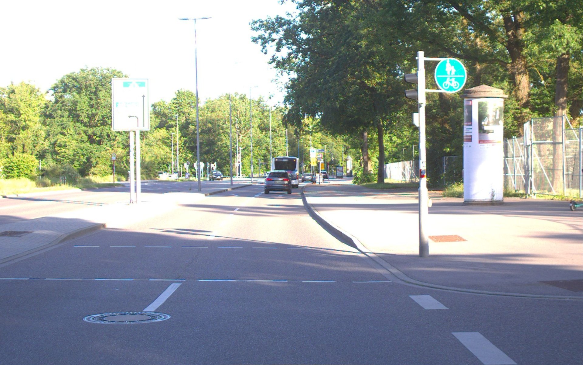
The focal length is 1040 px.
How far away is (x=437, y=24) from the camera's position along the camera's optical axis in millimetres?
56976

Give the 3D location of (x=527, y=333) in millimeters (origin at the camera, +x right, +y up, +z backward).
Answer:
(2154, -1386, -9421)

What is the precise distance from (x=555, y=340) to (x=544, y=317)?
1298 mm

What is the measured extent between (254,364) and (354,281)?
258 inches

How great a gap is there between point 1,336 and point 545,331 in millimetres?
4945

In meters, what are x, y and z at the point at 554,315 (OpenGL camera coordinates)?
(2.64, -1.35, -10.35)

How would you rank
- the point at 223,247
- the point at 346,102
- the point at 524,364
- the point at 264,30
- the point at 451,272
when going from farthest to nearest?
the point at 346,102 → the point at 264,30 → the point at 223,247 → the point at 451,272 → the point at 524,364

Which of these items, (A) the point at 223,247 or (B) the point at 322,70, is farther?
(B) the point at 322,70

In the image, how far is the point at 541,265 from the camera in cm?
1563

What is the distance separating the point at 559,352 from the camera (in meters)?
8.47

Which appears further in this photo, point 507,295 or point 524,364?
point 507,295

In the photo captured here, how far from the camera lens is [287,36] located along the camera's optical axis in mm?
72056

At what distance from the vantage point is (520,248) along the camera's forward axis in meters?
18.9

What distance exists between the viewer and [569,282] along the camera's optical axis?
13.3 meters

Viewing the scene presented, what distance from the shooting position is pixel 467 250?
18.9m

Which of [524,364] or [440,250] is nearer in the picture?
[524,364]

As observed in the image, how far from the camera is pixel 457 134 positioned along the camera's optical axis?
220 feet

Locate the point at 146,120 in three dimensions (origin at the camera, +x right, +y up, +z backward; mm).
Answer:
(-5814, 2354, -42358)

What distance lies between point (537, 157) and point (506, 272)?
29717 mm

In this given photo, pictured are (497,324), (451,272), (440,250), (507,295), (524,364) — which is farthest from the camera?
(440,250)

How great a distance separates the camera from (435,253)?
1776 centimetres

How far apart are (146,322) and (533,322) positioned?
377cm

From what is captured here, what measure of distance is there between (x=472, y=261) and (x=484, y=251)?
6.29ft
